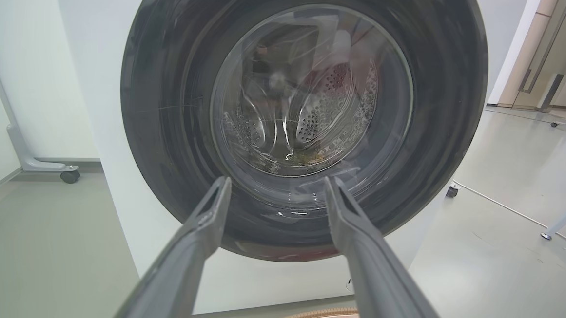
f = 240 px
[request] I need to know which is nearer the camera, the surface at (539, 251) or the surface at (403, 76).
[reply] the surface at (403, 76)
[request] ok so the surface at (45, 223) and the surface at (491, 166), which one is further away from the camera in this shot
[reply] the surface at (491, 166)
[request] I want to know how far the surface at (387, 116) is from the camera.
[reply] 387 millimeters
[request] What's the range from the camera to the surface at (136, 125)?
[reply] 290 millimeters
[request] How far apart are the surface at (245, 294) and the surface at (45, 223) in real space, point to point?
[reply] 749 millimeters
